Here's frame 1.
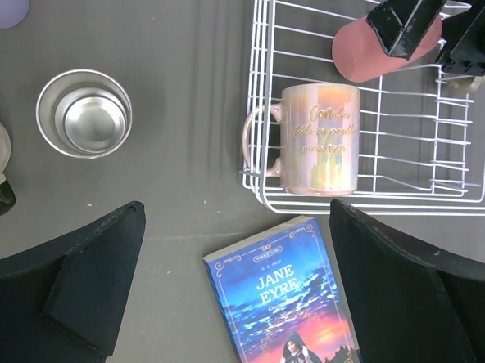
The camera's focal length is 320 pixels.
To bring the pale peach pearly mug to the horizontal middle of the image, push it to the left.
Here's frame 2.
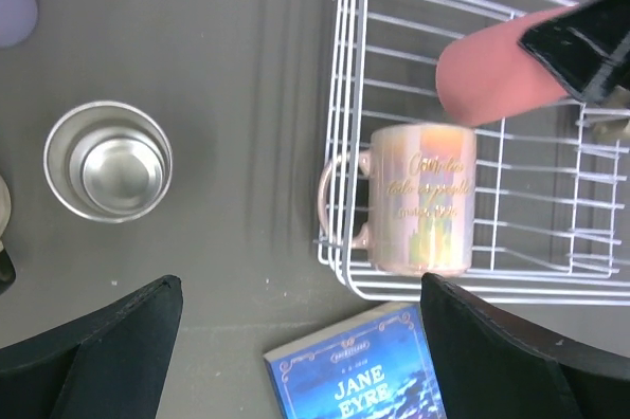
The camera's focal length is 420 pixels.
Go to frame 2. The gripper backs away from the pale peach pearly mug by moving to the left.
